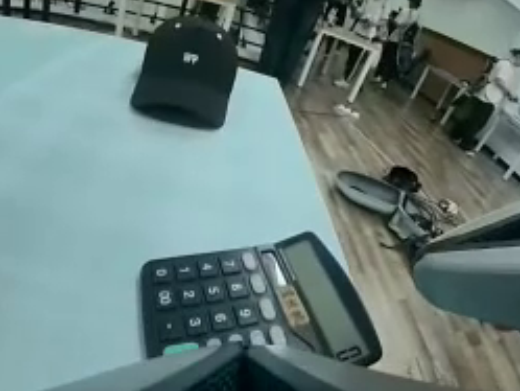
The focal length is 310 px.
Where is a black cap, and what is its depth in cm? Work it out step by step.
Pixel: (191, 63)
Opposite edges: (145, 57), (233, 84)
Apparent size = √((233 − 145)² + (84 − 57)²) = 92 px
Physical size ≈ 14.5 cm
Depth = focal length × physical size ÷ apparent size = 310 × 14.5 ÷ 92 = 48.9 cm
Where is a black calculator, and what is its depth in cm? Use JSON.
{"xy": [282, 293], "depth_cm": 21.9}
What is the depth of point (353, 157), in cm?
237.7
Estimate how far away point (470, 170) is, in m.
3.215
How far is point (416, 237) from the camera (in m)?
1.590
